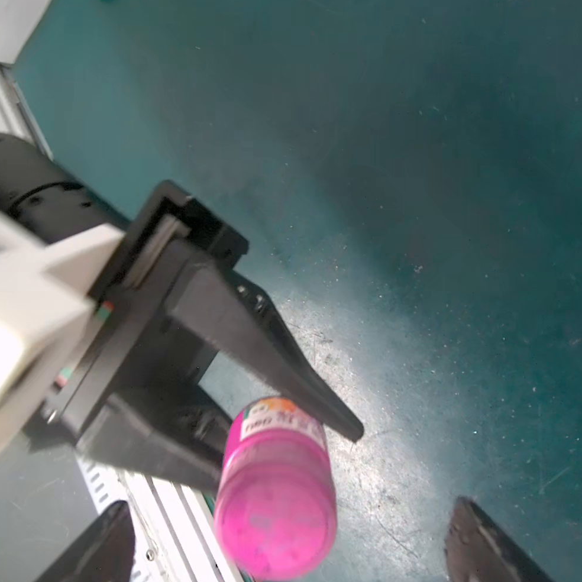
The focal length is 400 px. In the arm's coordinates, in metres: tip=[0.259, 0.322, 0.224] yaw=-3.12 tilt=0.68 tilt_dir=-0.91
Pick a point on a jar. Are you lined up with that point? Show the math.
Jar: pixel (275, 491)
Where the gripper would land if lowered vertically: (304, 505)
Gap right in the picture ≈ -0.007 m
Gap up in the picture ≈ 0.003 m
Picture right, in the arm's axes = (cos(yaw), sin(yaw)) = (cos(-3.12), sin(-3.12)) = (-1.000, -0.022)
Picture up, in the arm's axes = (-sin(yaw), cos(yaw)) = (0.022, -1.000)
Move = gap right × picture right + gap up × picture up = -0.007 × (-1.000, -0.022) + 0.003 × (0.022, -1.000) = (0.007, -0.003) m
Target = tip + move = (0.259, 0.322) + (0.007, -0.003) = (0.266, 0.319) m
Distance to move = √(0.007² + (-0.003)²) = 0.008 m
Lined up (within 0.02 m)? 0.008 < 0.02, so yes
